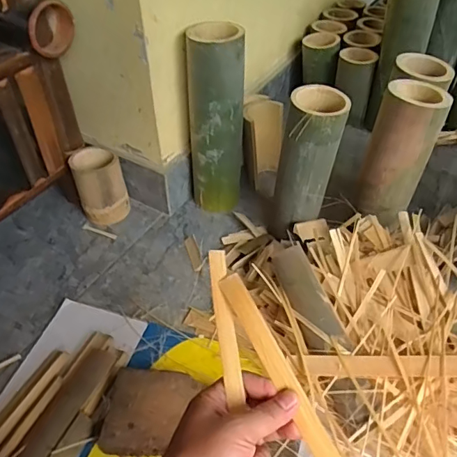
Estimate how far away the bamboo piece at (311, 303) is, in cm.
66.4
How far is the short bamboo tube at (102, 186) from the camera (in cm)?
85.6
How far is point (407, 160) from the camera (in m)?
0.678
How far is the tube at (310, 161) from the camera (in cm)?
73.7
